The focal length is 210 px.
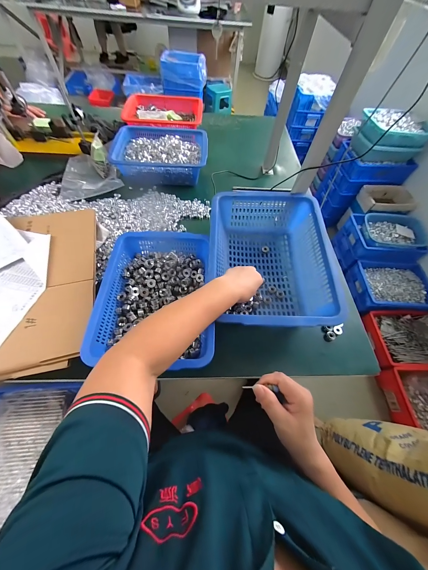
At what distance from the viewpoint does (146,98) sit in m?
0.920

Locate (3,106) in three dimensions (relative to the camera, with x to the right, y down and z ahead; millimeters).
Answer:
(-761, -648, 758)

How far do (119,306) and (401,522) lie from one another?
1.010 meters

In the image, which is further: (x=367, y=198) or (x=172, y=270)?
(x=367, y=198)

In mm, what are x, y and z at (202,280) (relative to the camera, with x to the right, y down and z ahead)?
(-27, -12, 495)

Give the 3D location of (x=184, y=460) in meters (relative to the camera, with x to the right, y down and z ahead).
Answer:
(-0.036, 0.216, 0.257)

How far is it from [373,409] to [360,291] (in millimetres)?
670

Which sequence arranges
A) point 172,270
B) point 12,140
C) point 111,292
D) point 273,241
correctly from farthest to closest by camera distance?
point 12,140 > point 273,241 > point 172,270 > point 111,292

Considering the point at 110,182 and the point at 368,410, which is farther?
the point at 368,410

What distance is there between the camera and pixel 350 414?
1265 mm

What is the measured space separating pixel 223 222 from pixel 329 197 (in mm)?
1527

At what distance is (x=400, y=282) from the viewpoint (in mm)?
1333

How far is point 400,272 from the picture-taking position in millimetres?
1367

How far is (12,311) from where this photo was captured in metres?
0.416

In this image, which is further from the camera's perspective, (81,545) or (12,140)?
(12,140)

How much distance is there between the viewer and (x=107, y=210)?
648mm

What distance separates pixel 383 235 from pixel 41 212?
1862 mm

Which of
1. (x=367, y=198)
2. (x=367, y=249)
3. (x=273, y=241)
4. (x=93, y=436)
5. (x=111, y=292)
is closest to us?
(x=93, y=436)

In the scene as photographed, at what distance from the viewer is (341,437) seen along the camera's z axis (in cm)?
91.4

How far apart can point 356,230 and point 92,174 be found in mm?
1542

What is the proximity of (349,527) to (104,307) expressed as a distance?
1.542 feet

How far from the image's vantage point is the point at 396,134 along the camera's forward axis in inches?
55.15

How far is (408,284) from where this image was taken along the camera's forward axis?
4.353ft
